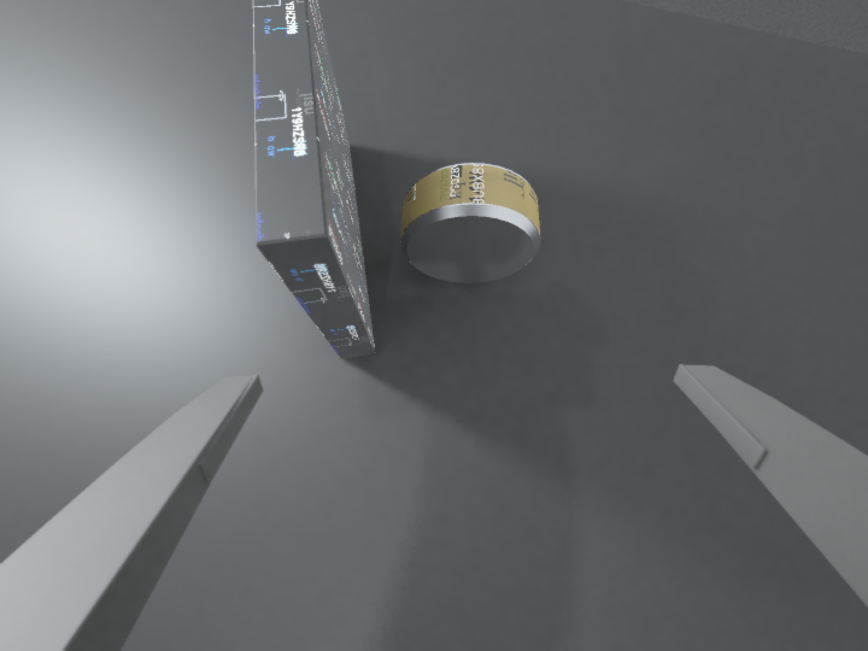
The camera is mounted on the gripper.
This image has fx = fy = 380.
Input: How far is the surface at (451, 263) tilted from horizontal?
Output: 90°
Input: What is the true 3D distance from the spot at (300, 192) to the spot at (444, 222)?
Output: 9 centimetres
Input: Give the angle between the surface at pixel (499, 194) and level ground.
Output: 15°
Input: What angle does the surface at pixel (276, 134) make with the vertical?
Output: 90°
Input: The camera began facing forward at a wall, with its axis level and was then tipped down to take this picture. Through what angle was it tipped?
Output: 70°
